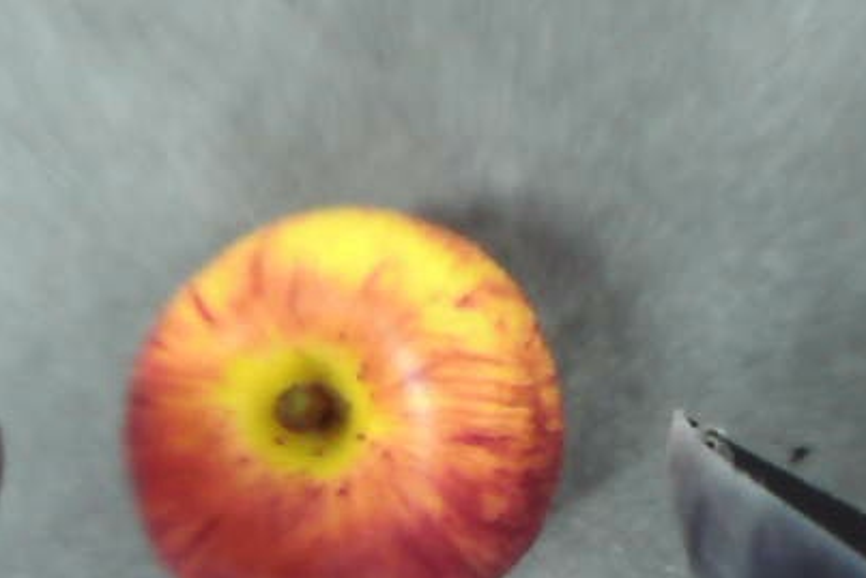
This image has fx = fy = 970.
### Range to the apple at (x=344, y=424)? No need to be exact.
Approximately 0.14 meters.

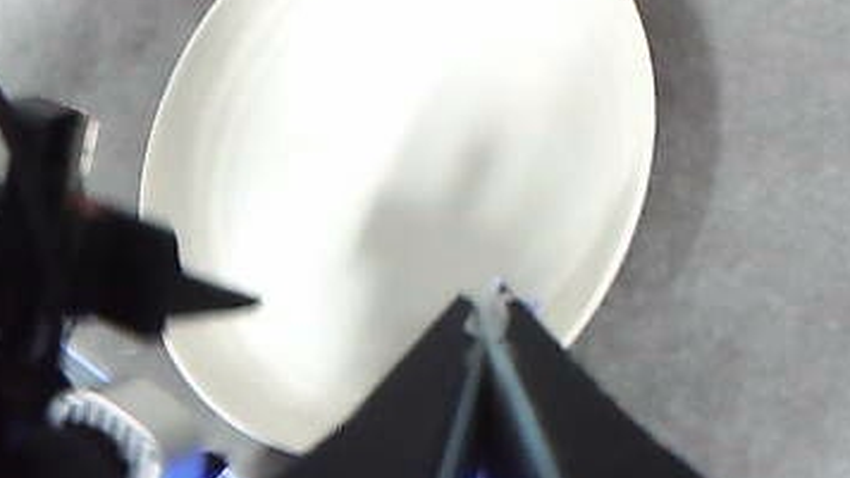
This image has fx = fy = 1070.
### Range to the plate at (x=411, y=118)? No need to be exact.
Approximately 0.39 meters.

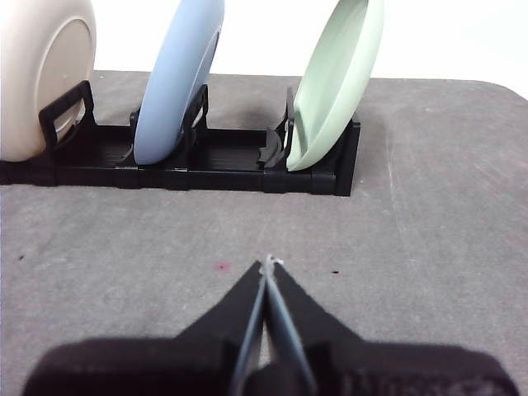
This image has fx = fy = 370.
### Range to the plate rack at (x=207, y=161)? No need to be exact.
Approximately 0.43 meters.

